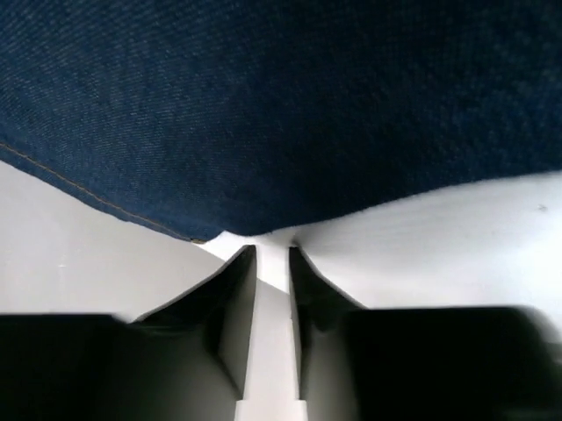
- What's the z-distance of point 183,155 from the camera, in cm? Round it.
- 9 cm or so.
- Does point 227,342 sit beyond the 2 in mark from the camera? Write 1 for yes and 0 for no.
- 1
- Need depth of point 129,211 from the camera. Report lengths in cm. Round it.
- I'd say 15 cm.
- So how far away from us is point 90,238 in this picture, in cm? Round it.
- Its depth is about 23 cm.
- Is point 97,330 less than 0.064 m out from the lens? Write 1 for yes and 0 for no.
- 1
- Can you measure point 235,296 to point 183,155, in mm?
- Close to 40 mm.
